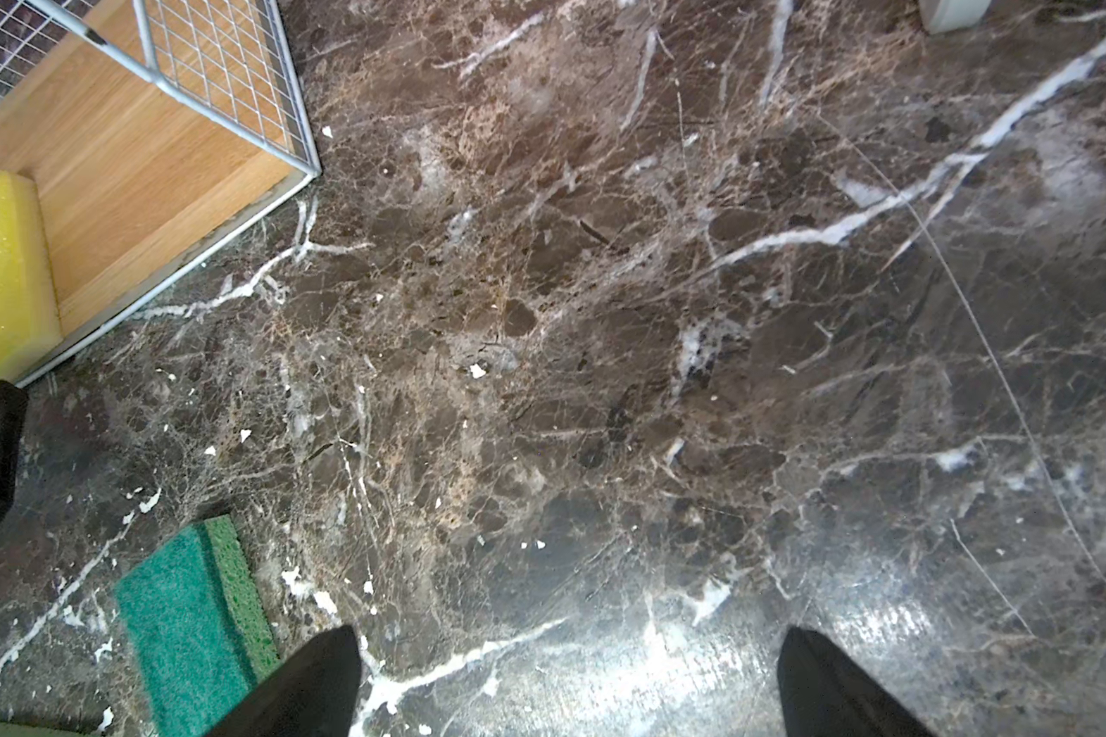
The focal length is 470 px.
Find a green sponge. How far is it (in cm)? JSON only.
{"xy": [187, 598], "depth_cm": 24.9}
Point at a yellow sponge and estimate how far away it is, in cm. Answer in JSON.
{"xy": [9, 338], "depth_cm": 30.0}
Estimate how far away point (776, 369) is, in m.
0.185
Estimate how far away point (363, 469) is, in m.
0.243
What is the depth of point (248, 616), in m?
0.251
